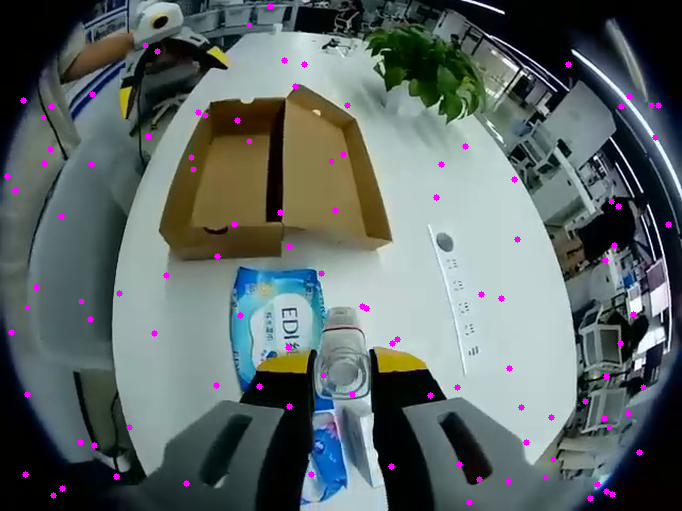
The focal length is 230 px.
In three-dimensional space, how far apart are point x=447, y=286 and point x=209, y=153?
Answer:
50.9 cm.
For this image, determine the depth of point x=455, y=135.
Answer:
61.9 cm.
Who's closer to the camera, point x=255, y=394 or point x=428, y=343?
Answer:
Point x=255, y=394.
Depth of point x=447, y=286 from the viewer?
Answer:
35.7 cm.
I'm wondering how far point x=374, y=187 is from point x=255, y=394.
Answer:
34.2 cm.
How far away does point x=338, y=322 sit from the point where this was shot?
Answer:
14.7 cm.
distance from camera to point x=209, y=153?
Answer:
35.4 cm.
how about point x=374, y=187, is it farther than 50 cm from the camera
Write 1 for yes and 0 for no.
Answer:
0
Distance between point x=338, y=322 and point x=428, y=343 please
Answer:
23.1 cm.
